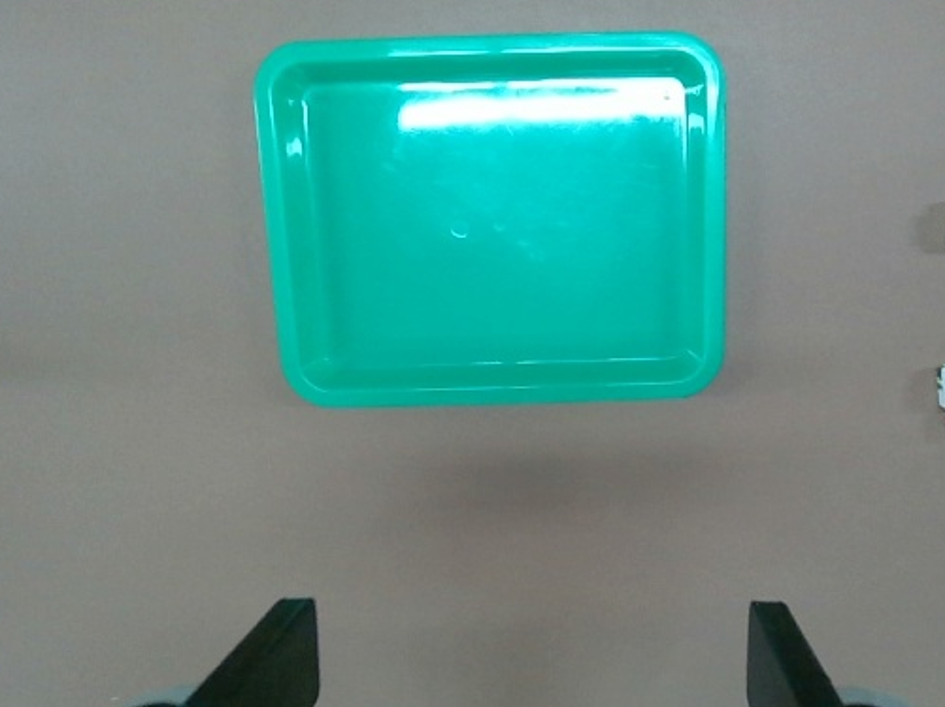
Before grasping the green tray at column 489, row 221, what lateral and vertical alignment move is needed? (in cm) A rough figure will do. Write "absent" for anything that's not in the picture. Left by 6 centimetres, up by 12 centimetres.
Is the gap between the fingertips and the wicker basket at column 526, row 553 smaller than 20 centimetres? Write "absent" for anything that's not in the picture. absent
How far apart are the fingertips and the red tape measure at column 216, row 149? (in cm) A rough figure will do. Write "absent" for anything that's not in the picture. absent
